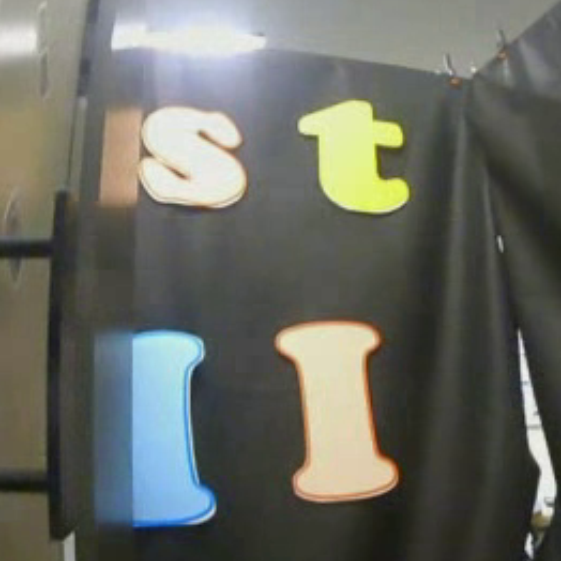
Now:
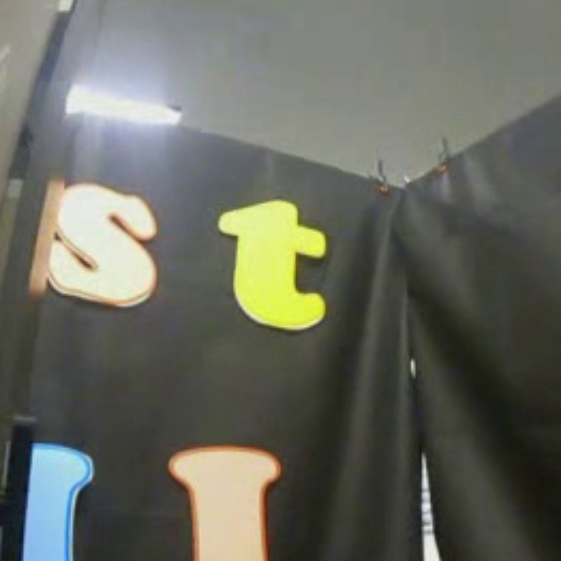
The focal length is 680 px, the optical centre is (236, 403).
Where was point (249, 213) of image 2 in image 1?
[326, 114]
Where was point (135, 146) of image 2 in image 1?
[212, 69]
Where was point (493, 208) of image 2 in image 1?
[549, 85]
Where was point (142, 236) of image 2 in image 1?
[228, 145]
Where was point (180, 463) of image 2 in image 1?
[285, 339]
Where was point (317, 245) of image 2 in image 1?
[395, 136]
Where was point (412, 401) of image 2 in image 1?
[500, 268]
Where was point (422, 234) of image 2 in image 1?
[492, 116]
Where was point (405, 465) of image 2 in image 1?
[500, 327]
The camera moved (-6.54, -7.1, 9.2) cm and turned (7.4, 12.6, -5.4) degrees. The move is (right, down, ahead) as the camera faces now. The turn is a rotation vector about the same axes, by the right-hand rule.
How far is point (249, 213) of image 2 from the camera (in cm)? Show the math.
Same point in image 1: (326, 114)
Lens distortion: too large to triangulate
Depth ≈ 107.5 cm
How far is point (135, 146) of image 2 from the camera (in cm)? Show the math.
Same point in image 1: (212, 69)
Lens distortion: too large to triangulate
Depth ≈ 102.3 cm
